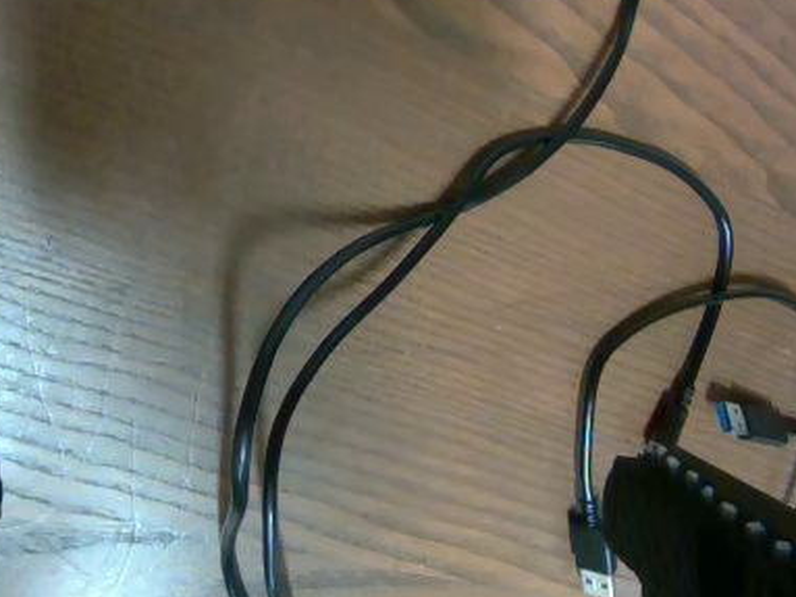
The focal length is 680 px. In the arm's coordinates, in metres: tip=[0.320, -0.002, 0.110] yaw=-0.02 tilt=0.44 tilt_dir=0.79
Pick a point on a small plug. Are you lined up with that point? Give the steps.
Small plug: at (599, 568)
Going straight down, the gripper lands at: (182, 298)
Error right in the picture ≈ 0.162 m
Error up in the picture ≈ -0.119 m
Picture right, in the arm's axes = (cos(yaw), sin(yaw)) = (cos(-0.02), sin(-0.02)) = (1.000, -0.020)
Picture up, in the arm's axes = (-sin(yaw), cos(yaw)) = (0.020, 1.000)
Move = error right × picture right + error up × picture up = 0.162 × (1.000, -0.020) + (-0.119) × (0.020, 1.000) = (0.160, -0.122) m
Goal = tip + move = (0.320, -0.002) + (0.160, -0.122) = (0.480, -0.124) m
Distance to move = √(0.160² + (-0.122)²) = 0.201 m
Lined up (within 0.02 m)? 0.201 ≥ 0.02, so no
